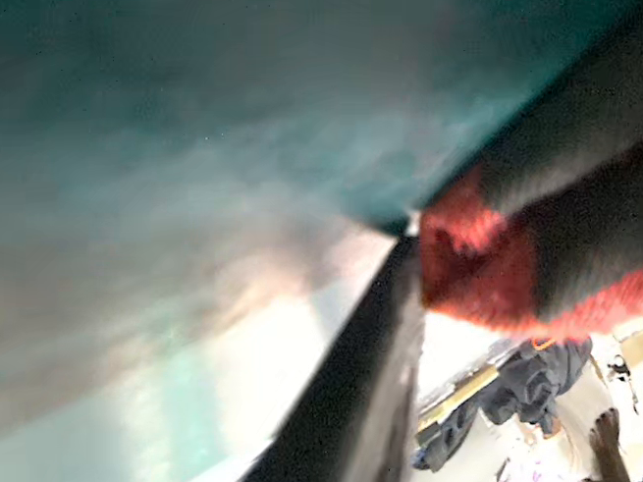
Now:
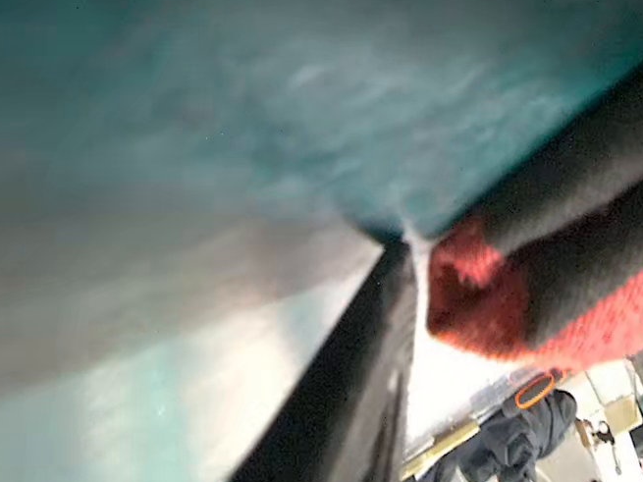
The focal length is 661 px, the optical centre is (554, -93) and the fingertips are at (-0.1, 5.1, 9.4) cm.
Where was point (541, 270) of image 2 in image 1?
[550, 234]
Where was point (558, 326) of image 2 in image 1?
[573, 299]
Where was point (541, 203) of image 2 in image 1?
[546, 155]
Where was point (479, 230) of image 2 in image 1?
[475, 190]
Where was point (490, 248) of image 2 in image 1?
[488, 210]
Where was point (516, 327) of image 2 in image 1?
[524, 299]
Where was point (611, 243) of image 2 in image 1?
[629, 198]
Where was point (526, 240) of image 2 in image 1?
[531, 198]
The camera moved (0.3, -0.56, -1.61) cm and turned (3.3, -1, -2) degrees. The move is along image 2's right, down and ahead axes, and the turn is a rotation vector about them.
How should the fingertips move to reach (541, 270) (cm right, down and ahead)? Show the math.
Match in image 1: (550, 234)
Lens distortion: small, but non-square pixels can throw off triangulation
Estimated depth ≈ 10.0 cm
Right of the camera ≈ -0.2 cm
Down from the camera ≈ 5.1 cm
Offset = (right, down, depth) - fingertips = (-0.2, 5.1, 10.0) - (-0.1, 5.1, 9.4) = (-0.1, 0.0, 0.6) cm
Between the fingers? maybe
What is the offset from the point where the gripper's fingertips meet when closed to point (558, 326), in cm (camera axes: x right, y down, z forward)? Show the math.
Match in image 1: (573, 299)
Lens distortion: small, but non-square pixels can throw off triangulation
Estimated depth ≈ 9.8 cm
Right of the camera ≈ 0.1 cm
Down from the camera ≈ 5.9 cm
Offset = (right, down, depth) - fingertips = (0.1, 5.9, 9.8) - (-0.1, 5.1, 9.4) = (0.2, 0.8, 0.4) cm
Between the fingers? yes
